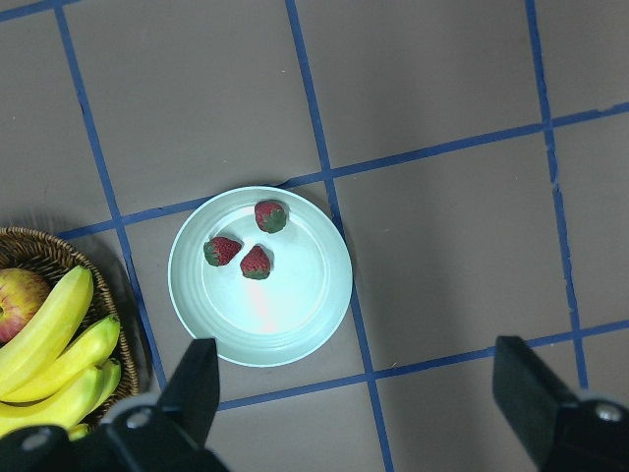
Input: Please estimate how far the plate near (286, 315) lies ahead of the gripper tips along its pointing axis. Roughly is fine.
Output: 34 centimetres
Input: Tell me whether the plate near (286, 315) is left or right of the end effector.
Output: left
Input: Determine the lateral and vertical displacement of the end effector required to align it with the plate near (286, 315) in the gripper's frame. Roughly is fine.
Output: 6 centimetres to the left; 12 centimetres down
